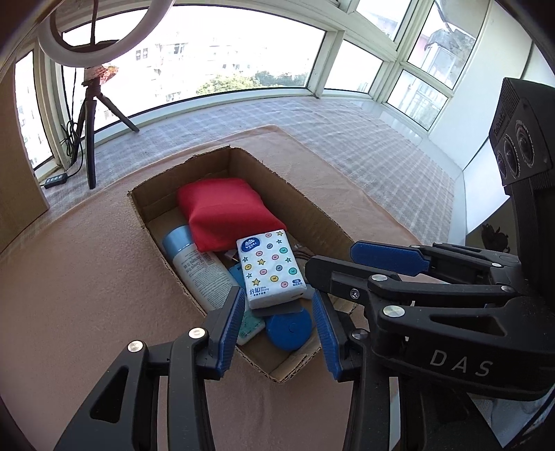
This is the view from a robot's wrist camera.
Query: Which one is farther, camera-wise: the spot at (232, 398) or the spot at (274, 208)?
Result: spot at (274, 208)
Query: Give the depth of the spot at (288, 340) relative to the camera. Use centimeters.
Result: 19.2
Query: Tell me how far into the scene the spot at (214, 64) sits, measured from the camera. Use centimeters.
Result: 42.9
